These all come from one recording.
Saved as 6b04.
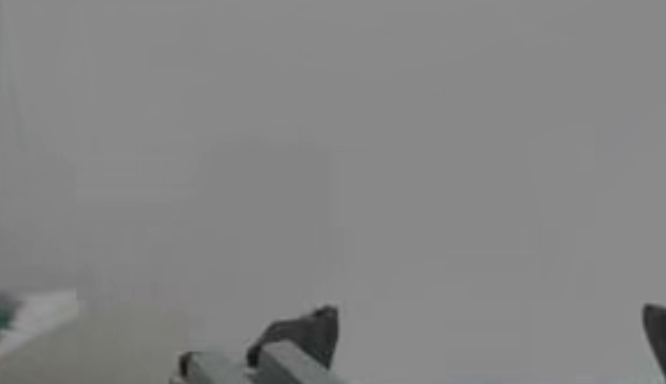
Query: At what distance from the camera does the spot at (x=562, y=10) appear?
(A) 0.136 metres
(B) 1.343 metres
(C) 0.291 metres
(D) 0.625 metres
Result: (D)
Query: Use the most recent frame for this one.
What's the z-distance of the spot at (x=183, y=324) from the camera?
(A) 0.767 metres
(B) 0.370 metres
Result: (A)
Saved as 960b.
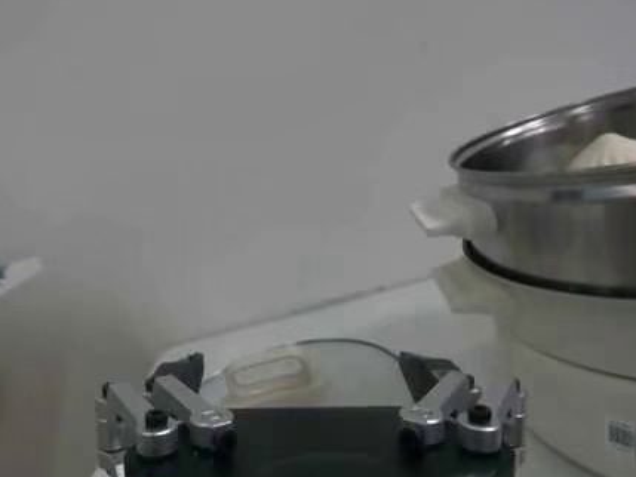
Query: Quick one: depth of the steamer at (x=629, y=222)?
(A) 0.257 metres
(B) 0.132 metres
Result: (A)
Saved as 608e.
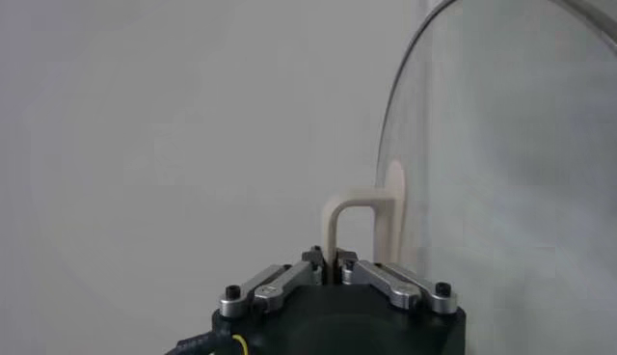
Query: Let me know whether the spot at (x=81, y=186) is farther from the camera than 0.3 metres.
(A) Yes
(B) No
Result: (A)
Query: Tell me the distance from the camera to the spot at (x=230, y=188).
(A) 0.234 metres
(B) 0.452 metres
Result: (B)
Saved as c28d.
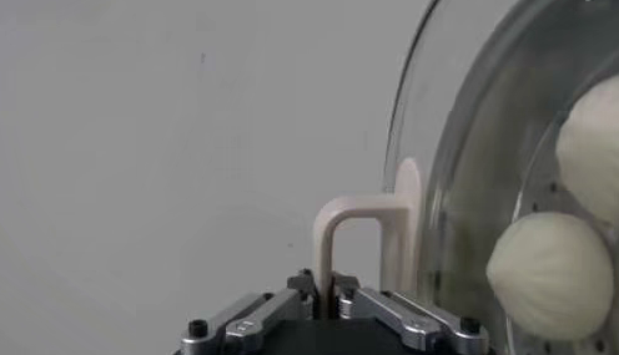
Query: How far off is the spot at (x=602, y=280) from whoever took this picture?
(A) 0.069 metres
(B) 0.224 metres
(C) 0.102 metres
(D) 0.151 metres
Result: (B)
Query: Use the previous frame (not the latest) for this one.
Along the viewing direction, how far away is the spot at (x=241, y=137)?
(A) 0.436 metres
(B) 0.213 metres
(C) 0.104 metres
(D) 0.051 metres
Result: (A)
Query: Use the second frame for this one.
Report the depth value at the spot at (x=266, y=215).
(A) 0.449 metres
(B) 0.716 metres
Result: (B)
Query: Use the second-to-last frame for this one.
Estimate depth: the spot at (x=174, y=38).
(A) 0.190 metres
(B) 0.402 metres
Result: (B)
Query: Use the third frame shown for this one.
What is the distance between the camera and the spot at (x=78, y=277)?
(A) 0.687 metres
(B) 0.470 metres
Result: (B)
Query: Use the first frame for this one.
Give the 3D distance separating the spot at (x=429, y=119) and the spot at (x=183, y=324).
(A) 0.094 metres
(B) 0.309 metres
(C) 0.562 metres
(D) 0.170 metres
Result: (B)
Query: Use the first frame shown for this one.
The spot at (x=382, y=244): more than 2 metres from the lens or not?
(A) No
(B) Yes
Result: (A)
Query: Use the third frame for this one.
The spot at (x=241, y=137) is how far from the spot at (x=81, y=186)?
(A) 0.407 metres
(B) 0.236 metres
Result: (B)
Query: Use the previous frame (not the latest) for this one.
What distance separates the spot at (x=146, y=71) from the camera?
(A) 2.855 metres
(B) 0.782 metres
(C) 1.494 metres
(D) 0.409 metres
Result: (D)
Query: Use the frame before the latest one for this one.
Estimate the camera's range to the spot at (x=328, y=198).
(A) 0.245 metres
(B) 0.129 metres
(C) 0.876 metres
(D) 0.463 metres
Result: (D)
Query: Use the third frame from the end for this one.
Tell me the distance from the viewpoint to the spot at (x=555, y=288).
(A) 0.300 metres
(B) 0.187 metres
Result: (A)
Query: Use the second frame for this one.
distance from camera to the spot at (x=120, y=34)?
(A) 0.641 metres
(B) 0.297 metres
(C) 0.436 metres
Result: (A)
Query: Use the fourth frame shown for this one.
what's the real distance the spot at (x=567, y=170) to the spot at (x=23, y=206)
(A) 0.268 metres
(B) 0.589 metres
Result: (B)
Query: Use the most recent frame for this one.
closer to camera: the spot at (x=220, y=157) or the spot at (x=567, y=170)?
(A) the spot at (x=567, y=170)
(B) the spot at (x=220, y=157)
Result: (A)
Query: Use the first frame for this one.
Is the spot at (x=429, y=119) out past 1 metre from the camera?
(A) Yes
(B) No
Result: (B)
